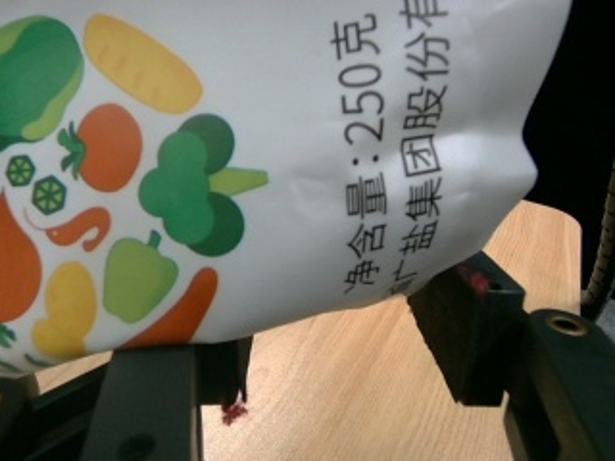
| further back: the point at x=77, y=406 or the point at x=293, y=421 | The point at x=293, y=421. |
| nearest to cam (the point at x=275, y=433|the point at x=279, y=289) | The point at x=279, y=289. |
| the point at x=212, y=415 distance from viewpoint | 17.7cm. |
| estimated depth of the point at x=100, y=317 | 6.3cm. |
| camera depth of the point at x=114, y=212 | 6.0cm. |
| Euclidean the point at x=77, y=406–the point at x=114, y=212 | 3.3cm. |
